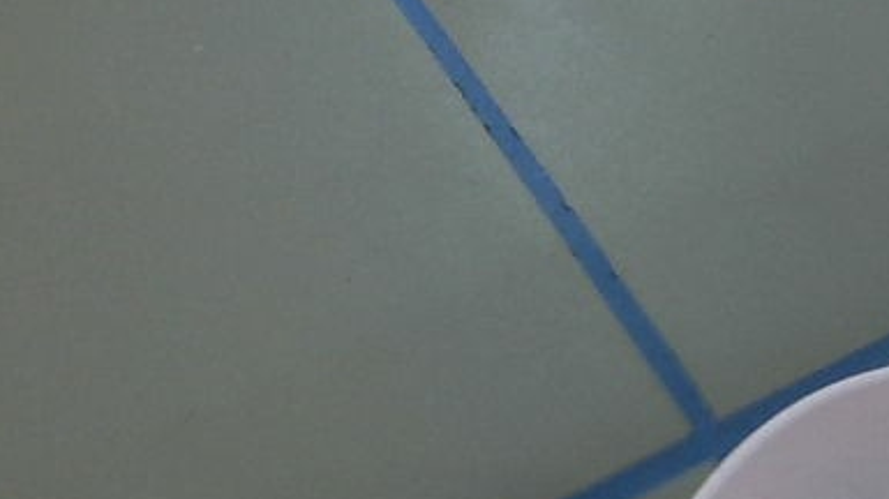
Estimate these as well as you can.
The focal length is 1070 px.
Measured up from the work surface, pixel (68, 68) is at 0.0 cm.
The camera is 29.5 cm above the work surface.
